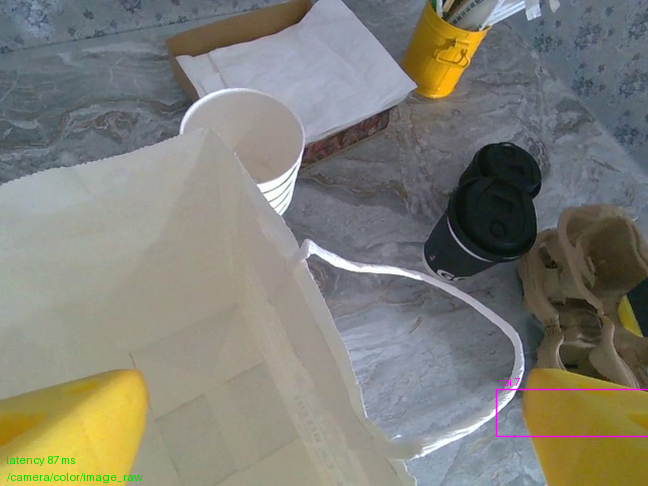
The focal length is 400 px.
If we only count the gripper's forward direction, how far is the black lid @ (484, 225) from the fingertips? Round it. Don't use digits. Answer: twenty-seven centimetres
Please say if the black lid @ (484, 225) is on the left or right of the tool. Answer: right
